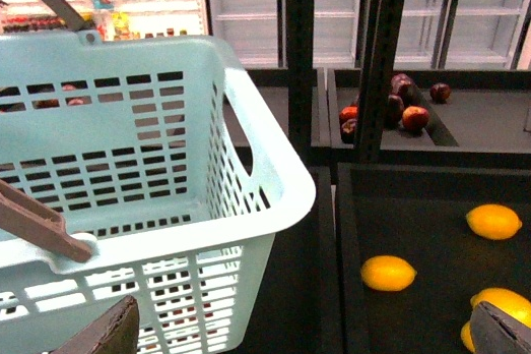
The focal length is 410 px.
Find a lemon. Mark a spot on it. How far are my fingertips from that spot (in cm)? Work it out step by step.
Where the fingertips would meet: at (303, 313), depth: about 10.0 cm
Lemon: at (492, 222), depth: about 74.2 cm
Forward = object depth - fingertip depth = 74.2 - 10.0 = 64.2 cm
Right of the fingertips: about 40.1 cm
Down from the fingertips: about -2.3 cm
Total distance = sqrt(forward^2 + right^2 + down^2) = sqrt(64.2^2 + 40.1^2 + (-2.3)^2) = 75.7 cm
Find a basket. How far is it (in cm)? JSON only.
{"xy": [110, 131], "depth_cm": 42.1}
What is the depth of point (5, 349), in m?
0.241
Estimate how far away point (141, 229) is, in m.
0.489
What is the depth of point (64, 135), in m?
0.410
